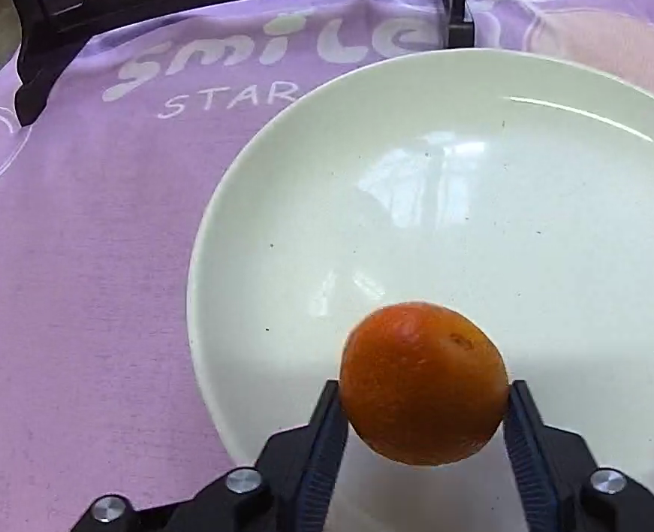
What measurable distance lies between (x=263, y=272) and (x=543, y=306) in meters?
0.108

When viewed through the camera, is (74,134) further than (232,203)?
Yes

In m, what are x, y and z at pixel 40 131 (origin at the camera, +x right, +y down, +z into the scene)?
(-0.221, -0.099, 0.290)

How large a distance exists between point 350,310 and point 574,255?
0.096 m

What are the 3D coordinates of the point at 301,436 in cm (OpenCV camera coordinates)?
(-0.7, 3.7, 9.7)

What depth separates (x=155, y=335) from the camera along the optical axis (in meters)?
0.182

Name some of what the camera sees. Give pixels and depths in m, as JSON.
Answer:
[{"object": "white plate", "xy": [580, 206], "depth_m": 0.185}]

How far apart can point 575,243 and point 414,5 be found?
0.768 ft

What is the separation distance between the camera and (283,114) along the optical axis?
0.653ft

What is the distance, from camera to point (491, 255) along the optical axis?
0.178 metres

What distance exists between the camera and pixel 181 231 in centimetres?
20.9

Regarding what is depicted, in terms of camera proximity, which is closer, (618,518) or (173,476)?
(618,518)

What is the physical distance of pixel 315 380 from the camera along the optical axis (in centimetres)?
15.6

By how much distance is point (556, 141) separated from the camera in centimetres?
20.6

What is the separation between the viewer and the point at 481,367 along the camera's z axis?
0.334ft

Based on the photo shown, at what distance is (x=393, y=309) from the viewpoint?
0.109m

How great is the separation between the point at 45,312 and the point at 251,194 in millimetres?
121

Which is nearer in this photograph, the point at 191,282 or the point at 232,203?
the point at 191,282
